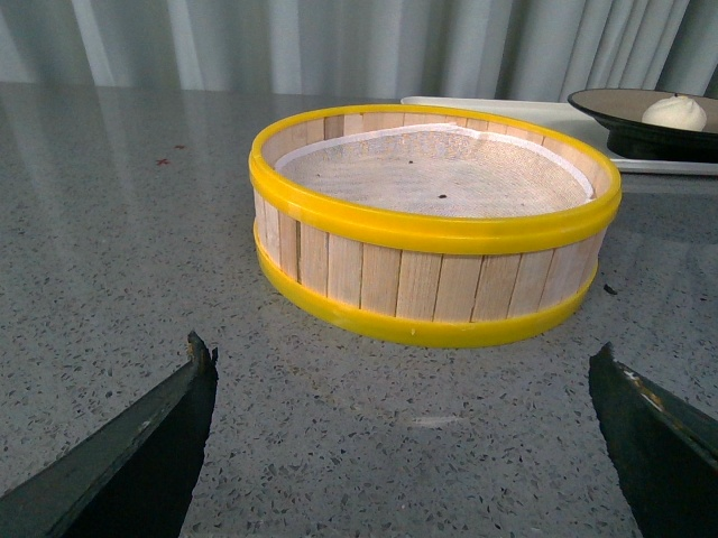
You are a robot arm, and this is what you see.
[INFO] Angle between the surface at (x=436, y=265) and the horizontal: 88°
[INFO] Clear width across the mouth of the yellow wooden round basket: 21.5 cm
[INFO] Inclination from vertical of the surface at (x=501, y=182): 84°
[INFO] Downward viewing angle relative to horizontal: 32°
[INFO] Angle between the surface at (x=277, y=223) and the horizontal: 87°
